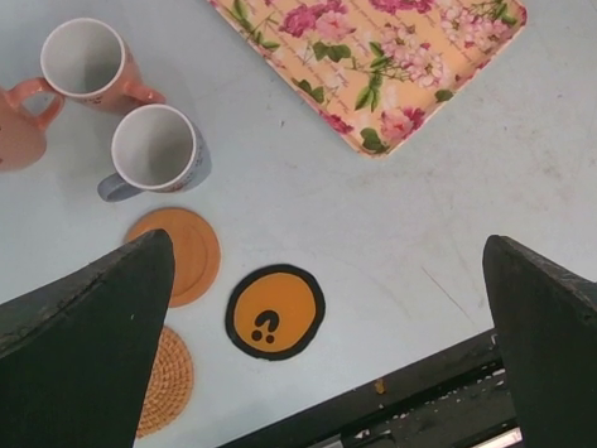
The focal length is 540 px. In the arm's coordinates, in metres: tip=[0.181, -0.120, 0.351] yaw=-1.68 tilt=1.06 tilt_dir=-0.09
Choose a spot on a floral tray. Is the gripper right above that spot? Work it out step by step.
Floral tray: pixel (378, 33)
Going straight down, the gripper lands at: (346, 271)
Offset right in the picture ≈ 0.034 m
Offset up in the picture ≈ 0.226 m
Picture right, in the arm's axes = (cos(yaw), sin(yaw)) = (cos(-1.68), sin(-1.68)) = (-0.109, -0.994)
Picture up, in the arm's axes = (-sin(yaw), cos(yaw)) = (0.994, -0.109)
Move = offset right × picture right + offset up × picture up = 0.034 × (-0.109, -0.994) + 0.226 × (0.994, -0.109) = (0.221, -0.058) m
Goal = tip + move = (0.181, -0.120) + (0.221, -0.058) = (0.402, -0.178) m
Length of the move = √(0.221² + (-0.058)²) = 0.228 m
Lined up (within 0.02 m)? 0.228 ≥ 0.02, so no
